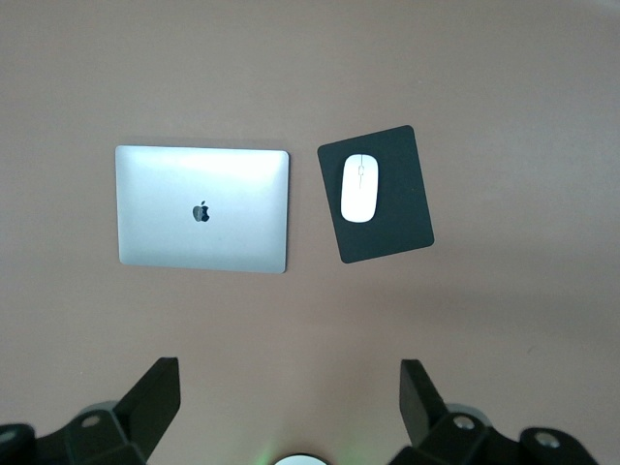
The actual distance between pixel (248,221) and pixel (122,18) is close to 15.8 inches.
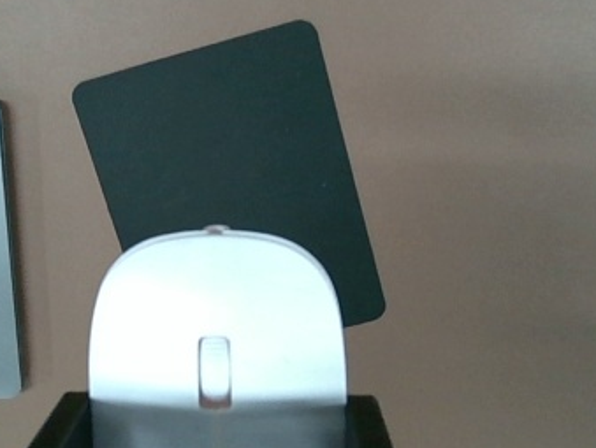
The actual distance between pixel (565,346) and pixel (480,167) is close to 5.7 inches.
